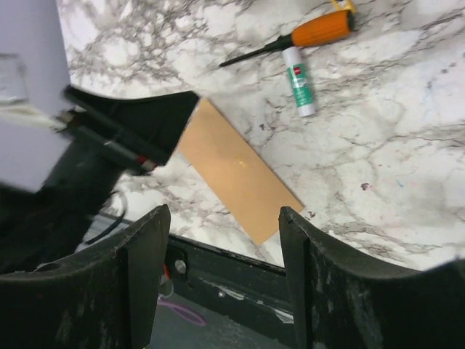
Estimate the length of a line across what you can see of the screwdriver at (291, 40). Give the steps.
Actual size ≈ 18.3 cm
Opposite edges: (220, 64), (354, 19)
Size in the image = √((354 - 220)² + (64 - 19)²) = 141 px
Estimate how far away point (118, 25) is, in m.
0.523
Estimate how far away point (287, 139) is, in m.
0.379
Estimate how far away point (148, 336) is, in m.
0.112
